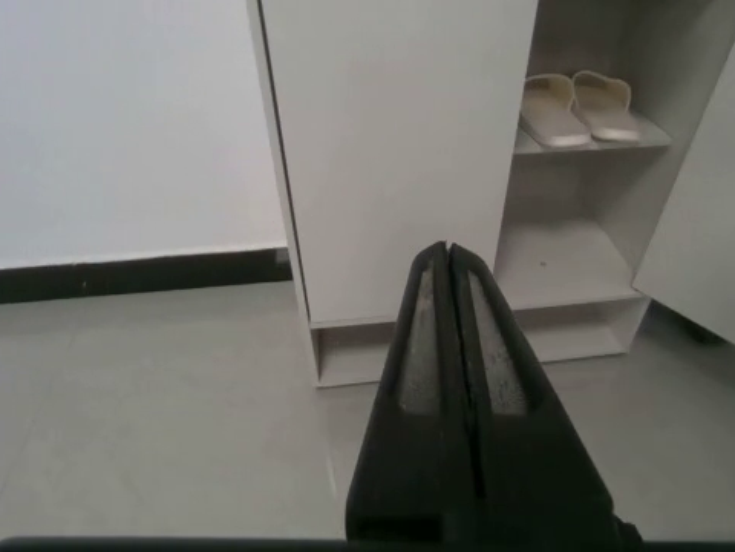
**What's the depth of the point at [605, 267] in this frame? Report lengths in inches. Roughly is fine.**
It's roughly 30in from the lens.

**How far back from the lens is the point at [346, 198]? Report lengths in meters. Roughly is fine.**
Close to 0.57m.

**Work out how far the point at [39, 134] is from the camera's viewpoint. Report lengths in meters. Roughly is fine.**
The camera is 0.76m from the point at [39, 134].

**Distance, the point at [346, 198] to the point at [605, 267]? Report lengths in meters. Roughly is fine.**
Roughly 0.45m in a straight line.

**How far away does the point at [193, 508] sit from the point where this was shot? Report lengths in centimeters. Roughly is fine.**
Depth: 66cm.

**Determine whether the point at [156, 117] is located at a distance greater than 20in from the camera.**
Yes

